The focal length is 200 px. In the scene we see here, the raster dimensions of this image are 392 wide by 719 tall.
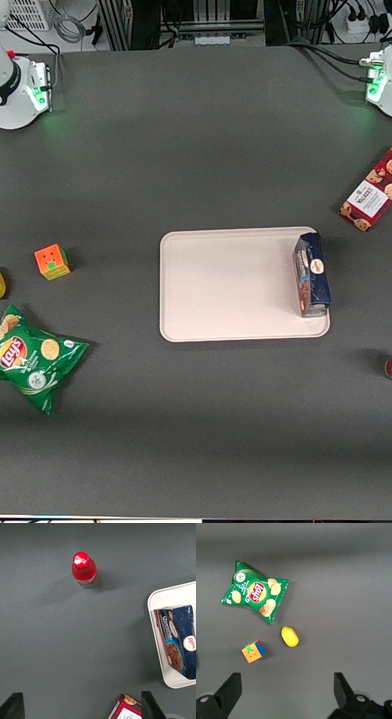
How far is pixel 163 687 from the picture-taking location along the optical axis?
543 millimetres

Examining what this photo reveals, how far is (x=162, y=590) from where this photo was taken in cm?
52.4

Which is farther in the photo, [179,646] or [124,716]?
[124,716]

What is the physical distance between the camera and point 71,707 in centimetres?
54.2

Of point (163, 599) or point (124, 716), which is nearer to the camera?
point (124, 716)

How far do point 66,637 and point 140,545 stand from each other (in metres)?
0.306

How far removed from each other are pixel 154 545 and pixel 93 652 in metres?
0.318

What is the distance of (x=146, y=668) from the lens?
0.540 metres

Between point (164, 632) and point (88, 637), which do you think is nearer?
point (164, 632)

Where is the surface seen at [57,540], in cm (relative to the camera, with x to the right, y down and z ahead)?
(-10.4, -20.5, 52.0)

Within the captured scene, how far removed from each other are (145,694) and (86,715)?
1.516 ft

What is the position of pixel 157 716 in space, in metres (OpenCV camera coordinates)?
(0.033, 0.054, 0.111)

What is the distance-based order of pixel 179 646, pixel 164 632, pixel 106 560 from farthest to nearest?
1. pixel 106 560
2. pixel 164 632
3. pixel 179 646

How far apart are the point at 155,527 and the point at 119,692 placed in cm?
44.1

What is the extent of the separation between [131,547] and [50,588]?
23.5 centimetres

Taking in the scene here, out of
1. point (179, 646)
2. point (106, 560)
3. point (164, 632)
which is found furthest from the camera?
point (106, 560)

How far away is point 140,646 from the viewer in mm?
536

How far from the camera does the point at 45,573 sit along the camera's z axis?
1.719ft

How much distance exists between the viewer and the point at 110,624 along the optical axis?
0.533 meters

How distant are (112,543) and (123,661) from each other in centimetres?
30.9

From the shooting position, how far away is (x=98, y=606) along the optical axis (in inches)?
20.86

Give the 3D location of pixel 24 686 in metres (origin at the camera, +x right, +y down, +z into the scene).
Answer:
(-0.200, 0.176, 0.537)

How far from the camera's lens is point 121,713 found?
496 millimetres
